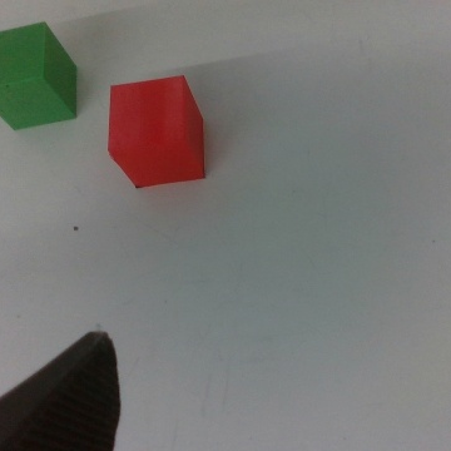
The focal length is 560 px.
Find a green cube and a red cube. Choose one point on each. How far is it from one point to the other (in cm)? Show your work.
Green cube: at (25, 85), depth ≈ 39.4 cm
Red cube: at (155, 150), depth ≈ 35.2 cm
Gap across the image ≈ 10.9 cm
Depth gap = 39.4 − 35.2 = 4.2 cm
Straight-line distance = √(gap across the image² + depth gap²) = √(10.9² + 4.2²) = 11.7 cm
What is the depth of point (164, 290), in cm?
36.3
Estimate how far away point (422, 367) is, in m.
0.319
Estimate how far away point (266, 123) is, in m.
0.402
